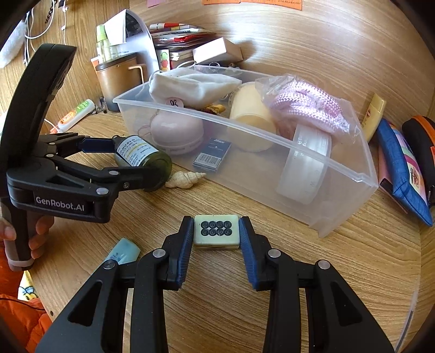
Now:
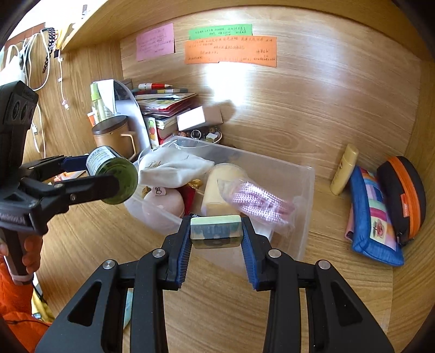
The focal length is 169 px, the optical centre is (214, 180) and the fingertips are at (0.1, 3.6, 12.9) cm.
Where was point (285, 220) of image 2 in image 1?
[345, 122]
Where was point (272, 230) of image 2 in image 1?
[330, 137]
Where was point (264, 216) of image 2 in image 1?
[320, 117]
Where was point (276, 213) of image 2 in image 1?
[333, 114]
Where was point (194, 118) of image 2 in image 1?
[213, 49]
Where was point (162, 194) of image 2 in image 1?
[178, 109]
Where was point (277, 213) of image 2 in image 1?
[335, 115]
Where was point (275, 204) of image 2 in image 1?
[332, 105]
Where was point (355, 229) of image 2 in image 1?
[393, 173]
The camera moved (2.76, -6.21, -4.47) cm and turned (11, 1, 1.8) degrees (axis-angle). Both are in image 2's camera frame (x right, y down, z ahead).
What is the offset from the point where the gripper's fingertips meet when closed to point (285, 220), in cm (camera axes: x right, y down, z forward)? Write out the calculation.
In image 1: (345, 122)
Lens distortion: too large to triangulate
Depth: about 14.1 cm
Right of the camera: about 6.4 cm
Down from the camera: about 3.6 cm
From the fingertips = (right, down, depth) - fingertips = (6.4, 3.6, 14.1) - (0.1, 3.6, 12.9) = (6.3, 0.0, 1.2) cm
Between the fingers? no
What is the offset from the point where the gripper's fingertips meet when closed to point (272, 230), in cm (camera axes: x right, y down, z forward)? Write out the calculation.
In image 1: (330, 137)
Lens distortion: too large to triangulate
Depth: about 15.3 cm
Right of the camera: about 5.7 cm
Down from the camera: about 4.8 cm
From the fingertips = (right, down, depth) - fingertips = (5.7, 4.8, 15.3) - (0.1, 3.6, 12.9) = (5.6, 1.2, 2.4) cm
Between the fingers? no
